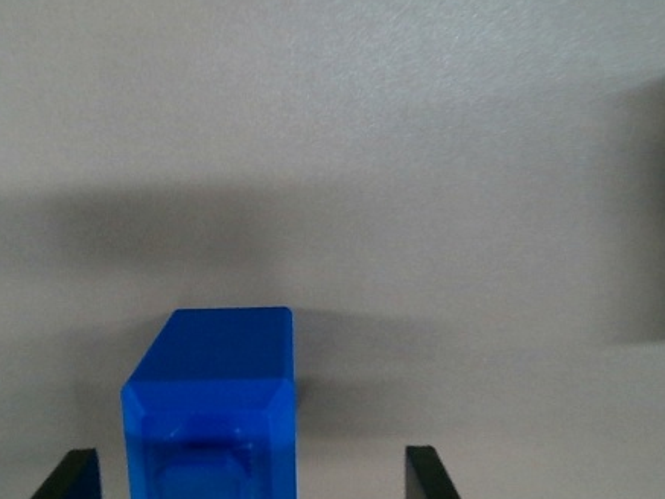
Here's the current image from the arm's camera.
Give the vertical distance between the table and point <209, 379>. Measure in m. 0.058 m.
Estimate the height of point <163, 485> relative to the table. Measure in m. 0.075 m.
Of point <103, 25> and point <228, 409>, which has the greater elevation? Point <228, 409>.
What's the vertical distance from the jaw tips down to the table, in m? 0.067 m.
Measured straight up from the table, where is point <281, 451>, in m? 0.067 m.
